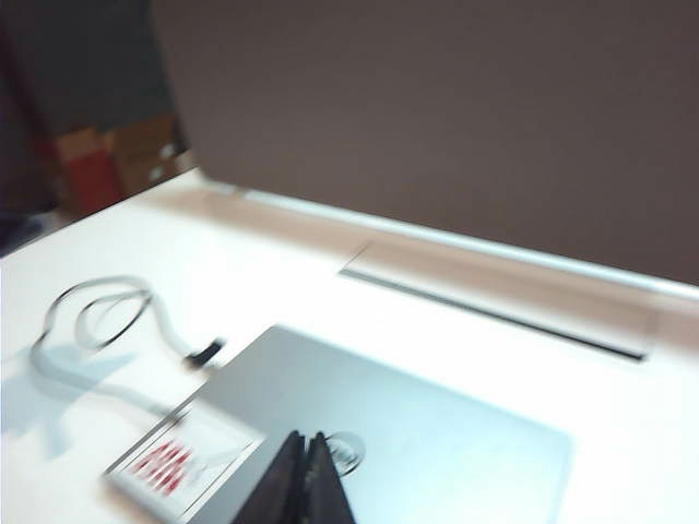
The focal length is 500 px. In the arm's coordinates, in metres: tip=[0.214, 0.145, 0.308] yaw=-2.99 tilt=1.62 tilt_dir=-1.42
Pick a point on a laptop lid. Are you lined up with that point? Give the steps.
Laptop lid: at (437, 437)
Where the gripper would land if lowered straight down: below the image
Offset right in the image ≈ 0.063 m
Offset up in the image ≈ 0.232 m
Image right, in the arm's axes = (cos(yaw), sin(yaw)) = (cos(-2.99), sin(-2.99)) = (-0.989, -0.151)
Image up, in the arm's axes = (-sin(yaw), cos(yaw)) = (0.151, -0.989)
Move = offset right · image right + offset up · image up = 0.063 · (-0.989, -0.151) + 0.232 · (0.151, -0.989) = (-0.027, -0.239) m
Goal = tip + move = (0.214, 0.145) + (-0.027, -0.239) = (0.187, -0.094) m
Length of the move = √((-0.027)² + (-0.239)²) = 0.241 m
Lined up (within 0.02 m)? 0.241 ≥ 0.02, so no
